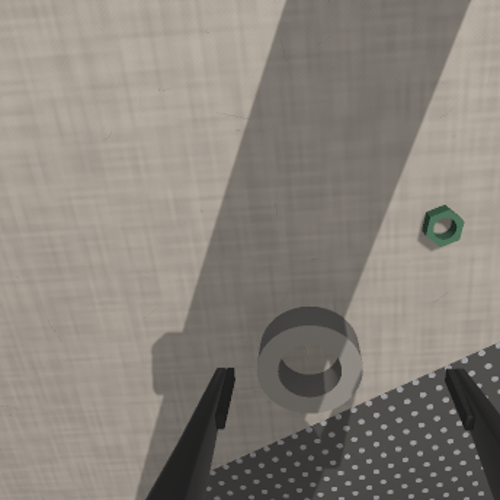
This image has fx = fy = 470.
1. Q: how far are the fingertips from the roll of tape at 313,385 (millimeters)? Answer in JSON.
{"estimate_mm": 104}
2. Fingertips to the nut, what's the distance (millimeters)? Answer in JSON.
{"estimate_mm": 103}
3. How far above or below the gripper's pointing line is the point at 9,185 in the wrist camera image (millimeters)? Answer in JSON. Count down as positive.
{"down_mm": -37}
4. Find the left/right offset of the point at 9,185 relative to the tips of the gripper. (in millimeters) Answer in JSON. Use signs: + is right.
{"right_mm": -150}
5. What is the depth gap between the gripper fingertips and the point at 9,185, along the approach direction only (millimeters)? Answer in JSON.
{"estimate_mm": 89}
